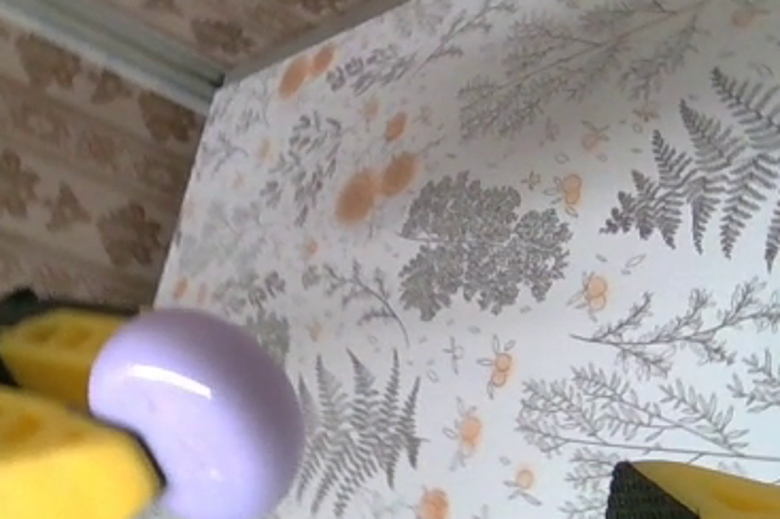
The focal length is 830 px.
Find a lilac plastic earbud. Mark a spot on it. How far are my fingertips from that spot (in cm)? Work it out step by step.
Where the fingertips would meet: pixel (293, 505), depth ≈ 9.3 cm
Lilac plastic earbud: pixel (183, 379), depth ≈ 16.0 cm
Ahead = object depth − fingertip depth = 16.0 − 9.3 = 6.7 cm
Right of the fingertips ≈ -2.0 cm
Down from the fingertips ≈ 0.1 cm
Straight-line distance = √(ahead² + right² + down²) = √(6.7² + (-2.0)² + 0.1²) = 7.0 cm
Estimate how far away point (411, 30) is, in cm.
59.7
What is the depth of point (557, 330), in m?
0.396
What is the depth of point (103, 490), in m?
0.169
